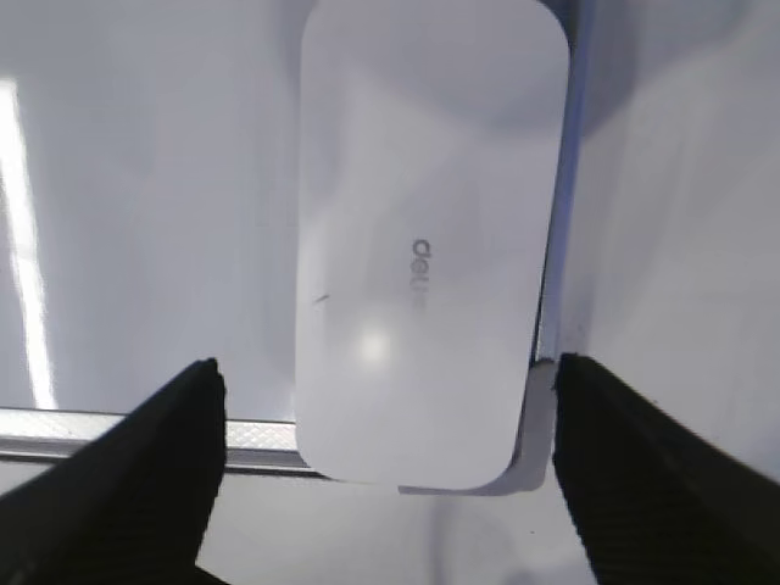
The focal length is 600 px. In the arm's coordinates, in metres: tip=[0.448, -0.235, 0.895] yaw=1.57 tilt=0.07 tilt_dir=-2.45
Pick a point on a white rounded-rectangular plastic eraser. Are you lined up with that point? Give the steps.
White rounded-rectangular plastic eraser: at (432, 98)
Going straight down, the gripper lands at: (390, 317)
Offset right in the image ≈ 0.010 m
Offset up in the image ≈ 0.054 m
Image right, in the arm's axes = (cos(yaw), sin(yaw)) = (cos(1.57), sin(1.57)) = (0.001, 1.000)
Image up, in the arm's axes = (-sin(yaw), cos(yaw)) = (-1.000, 0.001)
Move = offset right × image right + offset up × image up = 0.010 × (0.001, 1.000) + 0.054 × (-1.000, 0.001) = (-0.054, 0.010) m
New position = tip + move = (0.448, -0.235) + (-0.054, 0.010) = (0.394, -0.225) m
Length of the move = √((-0.054)² + 0.010²) = 0.055 m
Lined up (within 0.02 m)? 0.055 ≥ 0.02, so no
